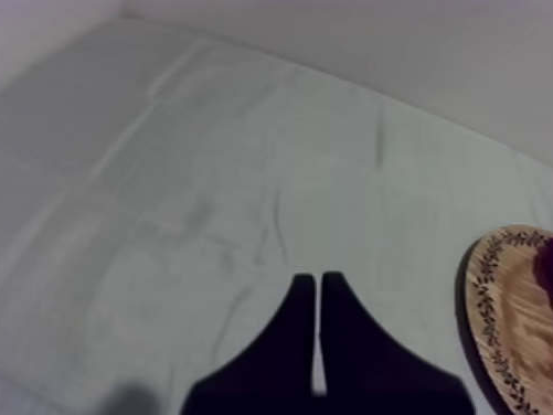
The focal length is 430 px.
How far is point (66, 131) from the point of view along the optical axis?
0.44 meters

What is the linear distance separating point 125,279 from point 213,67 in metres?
0.37

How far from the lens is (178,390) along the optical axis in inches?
10.58

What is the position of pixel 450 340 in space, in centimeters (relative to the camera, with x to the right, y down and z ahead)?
(15.0, 11.7, 33.7)

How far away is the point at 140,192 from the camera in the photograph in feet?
1.30

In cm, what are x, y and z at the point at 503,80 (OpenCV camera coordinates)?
(35.1, -20.2, 57.7)

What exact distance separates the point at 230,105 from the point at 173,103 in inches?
2.85

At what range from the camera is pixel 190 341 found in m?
0.30

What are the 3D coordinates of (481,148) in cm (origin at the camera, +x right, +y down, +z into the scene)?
(31.8, -9.3, 60.6)

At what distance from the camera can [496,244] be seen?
42.9 centimetres

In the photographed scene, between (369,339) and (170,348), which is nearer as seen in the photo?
(369,339)

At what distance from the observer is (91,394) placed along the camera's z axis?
0.26 meters

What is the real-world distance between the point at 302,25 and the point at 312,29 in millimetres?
17

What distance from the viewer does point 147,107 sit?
498 millimetres

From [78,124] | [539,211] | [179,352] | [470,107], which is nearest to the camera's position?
[179,352]

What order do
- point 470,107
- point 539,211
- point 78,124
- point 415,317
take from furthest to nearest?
point 470,107
point 539,211
point 78,124
point 415,317

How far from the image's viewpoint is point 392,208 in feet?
1.49

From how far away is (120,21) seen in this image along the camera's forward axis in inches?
25.87

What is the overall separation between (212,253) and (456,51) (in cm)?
47.7

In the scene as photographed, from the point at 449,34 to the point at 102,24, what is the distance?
56.3 centimetres

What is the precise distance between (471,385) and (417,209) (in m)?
0.22

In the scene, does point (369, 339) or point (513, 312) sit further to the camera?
point (513, 312)

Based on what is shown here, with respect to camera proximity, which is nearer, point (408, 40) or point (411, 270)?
point (411, 270)
